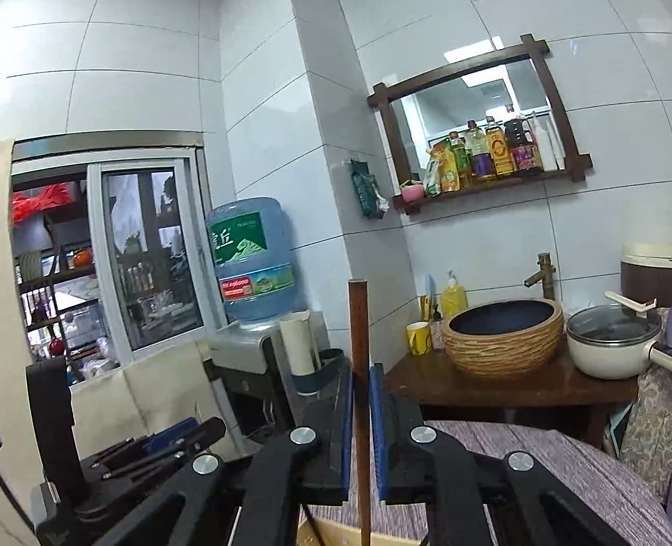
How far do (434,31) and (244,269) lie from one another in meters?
1.205

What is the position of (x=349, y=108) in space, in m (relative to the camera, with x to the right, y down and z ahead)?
(0.041, -0.629, 1.092)

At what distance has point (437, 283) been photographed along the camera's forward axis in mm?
1210

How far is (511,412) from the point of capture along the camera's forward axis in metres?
0.668

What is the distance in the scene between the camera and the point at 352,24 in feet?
3.919

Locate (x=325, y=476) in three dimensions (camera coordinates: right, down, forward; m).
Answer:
(-0.003, 0.048, 0.064)

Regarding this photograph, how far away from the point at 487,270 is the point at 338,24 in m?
1.281

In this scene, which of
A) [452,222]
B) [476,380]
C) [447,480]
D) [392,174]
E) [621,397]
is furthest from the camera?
[392,174]

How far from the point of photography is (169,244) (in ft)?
3.559

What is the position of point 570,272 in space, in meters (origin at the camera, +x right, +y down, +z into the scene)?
(0.810, -0.014, 0.880)

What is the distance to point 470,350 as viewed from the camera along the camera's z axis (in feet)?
2.458

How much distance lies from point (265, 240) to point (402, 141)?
69.0cm

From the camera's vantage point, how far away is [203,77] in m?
1.155

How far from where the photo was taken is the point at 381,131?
4.036ft

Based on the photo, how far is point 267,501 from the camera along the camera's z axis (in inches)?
2.03

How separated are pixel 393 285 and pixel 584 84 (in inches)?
42.02

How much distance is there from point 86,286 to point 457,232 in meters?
1.406

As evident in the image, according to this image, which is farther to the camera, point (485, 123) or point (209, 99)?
point (209, 99)

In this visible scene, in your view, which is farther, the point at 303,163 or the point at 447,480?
the point at 303,163

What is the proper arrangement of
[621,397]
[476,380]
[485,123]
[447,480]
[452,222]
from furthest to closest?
1. [452,222]
2. [485,123]
3. [476,380]
4. [621,397]
5. [447,480]

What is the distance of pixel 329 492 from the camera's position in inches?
2.40

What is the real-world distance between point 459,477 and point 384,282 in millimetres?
1052
